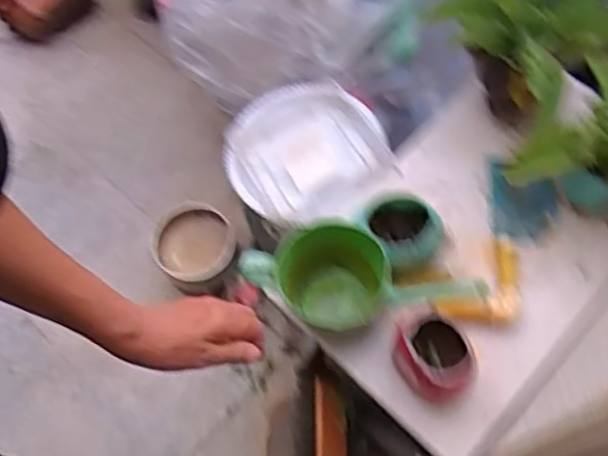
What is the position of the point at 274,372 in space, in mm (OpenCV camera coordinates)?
(-53, 267, 1255)

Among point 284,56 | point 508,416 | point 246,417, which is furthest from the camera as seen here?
point 246,417

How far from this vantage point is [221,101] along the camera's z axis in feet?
4.004

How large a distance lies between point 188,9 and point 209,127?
35.5 centimetres

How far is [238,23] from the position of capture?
1.115 m

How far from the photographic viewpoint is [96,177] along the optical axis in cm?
148.5

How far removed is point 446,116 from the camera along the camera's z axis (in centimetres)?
108.4

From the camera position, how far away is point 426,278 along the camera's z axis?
88.2 cm

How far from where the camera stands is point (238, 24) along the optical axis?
1.116m

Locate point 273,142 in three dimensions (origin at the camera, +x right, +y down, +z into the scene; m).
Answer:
(-0.049, -0.141, 1.099)

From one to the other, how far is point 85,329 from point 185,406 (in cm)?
75.1

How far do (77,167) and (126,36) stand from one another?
36.5 cm

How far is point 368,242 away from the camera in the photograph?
0.849m

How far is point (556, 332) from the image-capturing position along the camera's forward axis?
89.6 centimetres

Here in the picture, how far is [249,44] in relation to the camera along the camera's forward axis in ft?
3.699

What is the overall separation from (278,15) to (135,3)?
62.6cm

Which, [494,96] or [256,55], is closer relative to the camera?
[494,96]

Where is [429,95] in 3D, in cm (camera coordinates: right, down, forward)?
(24.1, -25.5, 125.9)

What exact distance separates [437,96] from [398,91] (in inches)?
3.06

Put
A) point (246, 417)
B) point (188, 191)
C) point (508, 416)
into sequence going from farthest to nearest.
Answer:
1. point (188, 191)
2. point (246, 417)
3. point (508, 416)

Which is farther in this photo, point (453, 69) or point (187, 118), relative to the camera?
point (187, 118)

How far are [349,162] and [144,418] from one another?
0.608 metres
